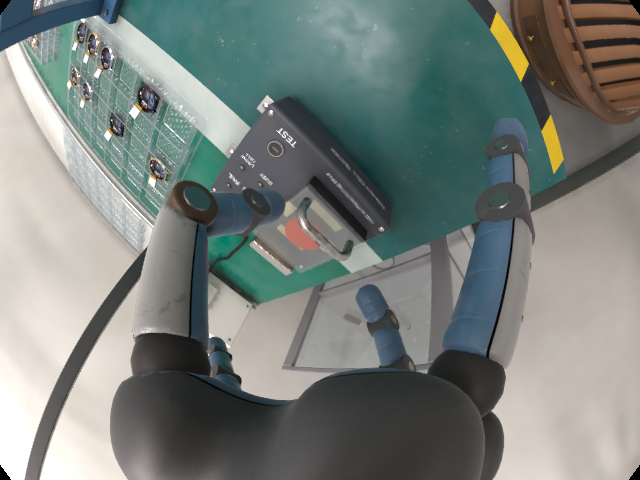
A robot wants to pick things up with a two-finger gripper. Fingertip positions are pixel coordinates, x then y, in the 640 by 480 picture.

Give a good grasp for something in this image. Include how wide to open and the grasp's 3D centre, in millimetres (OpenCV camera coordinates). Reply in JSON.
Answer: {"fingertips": [[143, 75], [155, 119]], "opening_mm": 70, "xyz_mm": [-234, -195, 221]}

